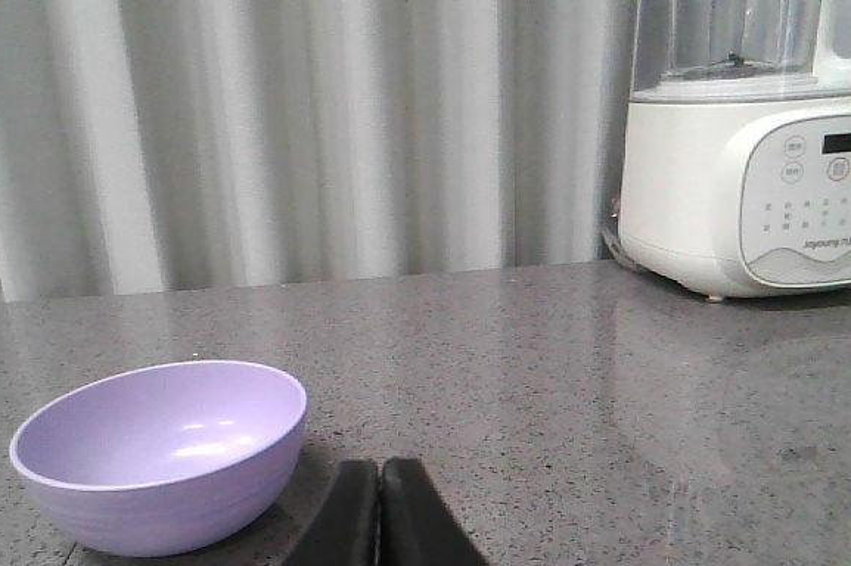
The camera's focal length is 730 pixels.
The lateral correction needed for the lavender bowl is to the left.
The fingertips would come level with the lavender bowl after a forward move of 0.24 metres.
